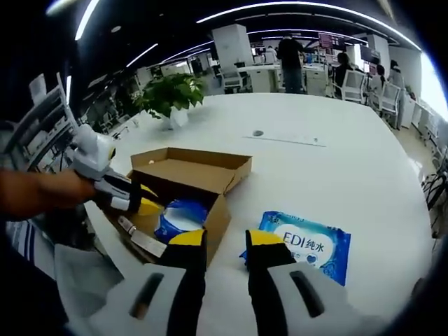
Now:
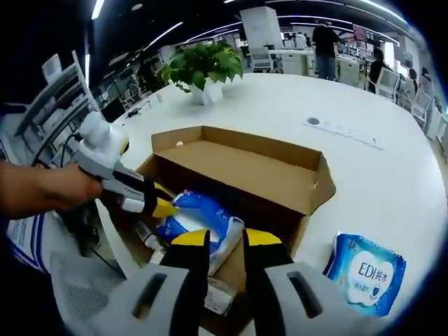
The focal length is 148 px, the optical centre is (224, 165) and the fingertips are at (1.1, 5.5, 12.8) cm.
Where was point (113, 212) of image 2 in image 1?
[104, 209]
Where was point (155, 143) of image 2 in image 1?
[134, 161]
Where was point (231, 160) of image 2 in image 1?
[185, 170]
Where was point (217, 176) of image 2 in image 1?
[178, 180]
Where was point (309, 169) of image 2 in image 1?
[233, 169]
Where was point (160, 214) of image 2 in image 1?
[146, 213]
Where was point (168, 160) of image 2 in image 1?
[144, 173]
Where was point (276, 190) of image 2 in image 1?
[211, 183]
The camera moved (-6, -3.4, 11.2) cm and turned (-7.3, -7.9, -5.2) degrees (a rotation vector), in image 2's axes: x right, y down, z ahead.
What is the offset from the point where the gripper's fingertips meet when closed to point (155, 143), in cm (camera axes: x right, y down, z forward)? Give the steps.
In image 1: (134, 161)
Lens distortion: too large to triangulate
Depth by eye ≈ 28.4 cm
Right of the camera ≈ -14.4 cm
Down from the camera ≈ -4.7 cm
Offset = (right, down, depth) - fingertips = (-14.4, -4.7, 28.4) - (1.1, 5.5, 12.8) = (-15.5, -10.2, 15.6) cm
Between the fingers? no
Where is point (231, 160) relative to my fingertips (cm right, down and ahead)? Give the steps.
In image 1: (185, 170)
Lens distortion: too large to triangulate
Depth by eye ≈ 26.5 cm
Right of the camera = (x - centre x) · depth / focal length = (231 - 224) · 26.5 / 148 = 1.3 cm
Down from the camera = (y - centre y) · depth / focal length = (160 - 165) · 26.5 / 148 = -0.9 cm
Offset = (right, down, depth) - fingertips = (1.3, -0.9, 26.5) - (1.1, 5.5, 12.8) = (0.2, -6.4, 13.7) cm
Between the fingers? no
